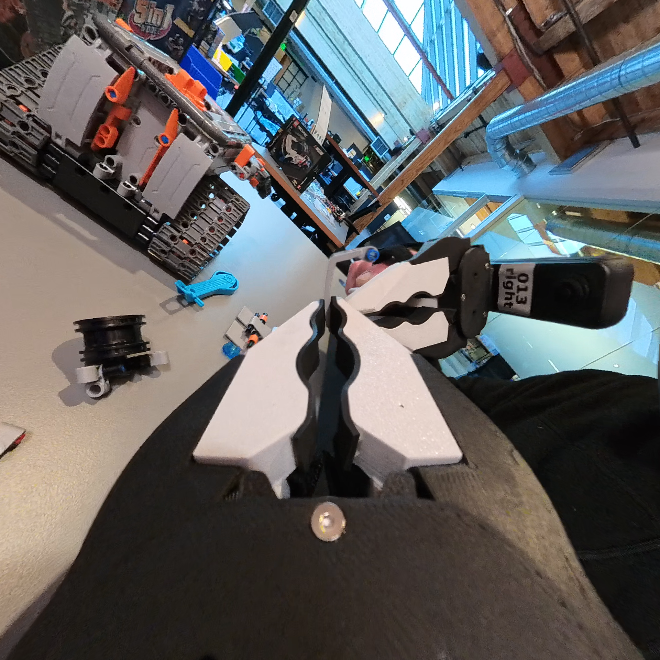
Distance of point [557, 46] from the lens in cm? Round it. Spell it out.
Two hundred ninety-seven centimetres
Distance of point [574, 151] from the lens in cm? Round it. Spell it out.
Three hundred forty-five centimetres
Distance of point [451, 132] from the lens in cm? Round it. Spell it out.
Three hundred thirty-nine centimetres
Distance of point [223, 475] from the lens in cm? Round it. Spell it out.
Six centimetres
Distance of point [10, 417] from the lens in cm? Round it. Spell it out.
Eleven centimetres
Distance of point [116, 34] from the lens in cm? Round it. Spell it out.
Sixteen centimetres
Point [223, 475] from point [574, 151], distance in cm? Round it. Spell it out.
Five hundred ten centimetres
